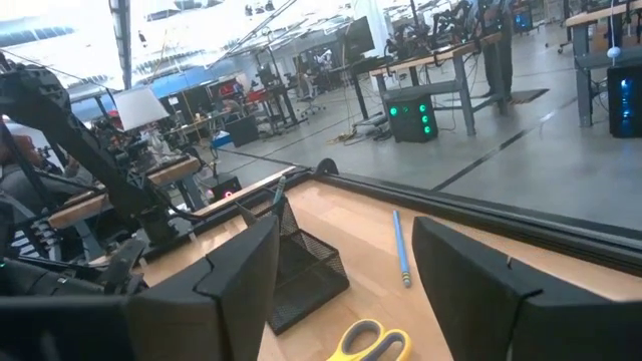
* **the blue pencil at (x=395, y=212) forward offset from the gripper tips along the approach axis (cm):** 37.3
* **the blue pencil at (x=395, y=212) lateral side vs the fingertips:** right
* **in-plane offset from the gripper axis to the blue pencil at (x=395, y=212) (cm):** 11.0 right, 17.5 down
